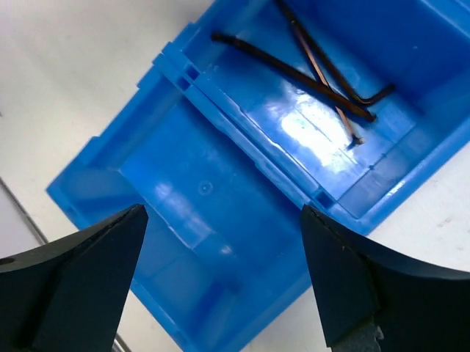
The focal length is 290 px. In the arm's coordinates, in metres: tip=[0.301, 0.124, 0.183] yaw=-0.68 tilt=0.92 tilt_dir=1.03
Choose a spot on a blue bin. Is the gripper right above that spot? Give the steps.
Blue bin: pixel (219, 144)
Spot straight below the gripper: (258, 198)
Error right in the image: about -0.045 m
Error up in the image: about 0.060 m
Image right, in the arm's axes = (cos(yaw), sin(yaw)) = (cos(-0.68), sin(-0.68)) = (0.778, -0.629)
Image up, in the arm's axes = (-sin(yaw), cos(yaw)) = (0.629, 0.778)
Move = error right * image right + error up * image up = -0.045 * (0.778, -0.629) + 0.060 * (0.629, 0.778) = (0.003, 0.075) m
New position = tip + move = (0.301, 0.124) + (0.003, 0.075) = (0.304, 0.199) m
Distance to move = sqrt(0.003^2 + 0.075^2) = 0.075 m
Lined up (within 0.02 m)? 0.075 >= 0.02, so no
